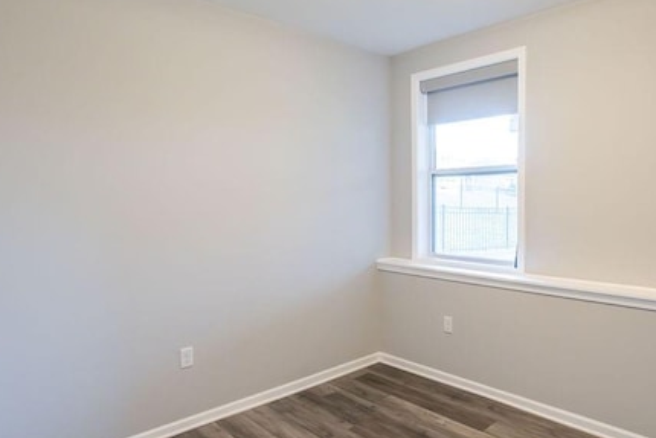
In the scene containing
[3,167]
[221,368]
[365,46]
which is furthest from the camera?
[365,46]

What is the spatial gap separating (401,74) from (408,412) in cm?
254

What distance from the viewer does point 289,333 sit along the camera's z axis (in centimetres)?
337

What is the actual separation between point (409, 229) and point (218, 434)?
1.98 m

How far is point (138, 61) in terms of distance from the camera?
271 cm

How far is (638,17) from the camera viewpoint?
2402 mm

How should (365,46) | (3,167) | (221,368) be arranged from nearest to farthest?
(3,167) → (221,368) → (365,46)

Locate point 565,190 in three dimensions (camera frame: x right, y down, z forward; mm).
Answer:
(1457, -178, 2764)

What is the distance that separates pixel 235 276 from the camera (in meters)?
3.11

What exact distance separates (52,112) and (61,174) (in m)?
0.30

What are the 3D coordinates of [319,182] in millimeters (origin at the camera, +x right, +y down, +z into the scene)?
(-45, -263, 3489)

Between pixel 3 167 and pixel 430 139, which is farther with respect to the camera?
pixel 430 139

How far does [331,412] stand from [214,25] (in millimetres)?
2471

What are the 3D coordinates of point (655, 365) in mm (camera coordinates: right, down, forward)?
(1700, 763, 2271)

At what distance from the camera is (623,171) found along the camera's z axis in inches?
98.4

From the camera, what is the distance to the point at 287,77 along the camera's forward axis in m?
3.30

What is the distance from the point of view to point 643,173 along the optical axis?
2417 mm

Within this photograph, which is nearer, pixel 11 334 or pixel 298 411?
pixel 11 334

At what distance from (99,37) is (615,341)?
3140 mm

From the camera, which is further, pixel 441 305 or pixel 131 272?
pixel 441 305

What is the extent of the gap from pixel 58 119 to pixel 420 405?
259 cm

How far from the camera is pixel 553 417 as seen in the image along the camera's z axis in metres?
2.71

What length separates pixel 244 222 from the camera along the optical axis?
10.3 feet
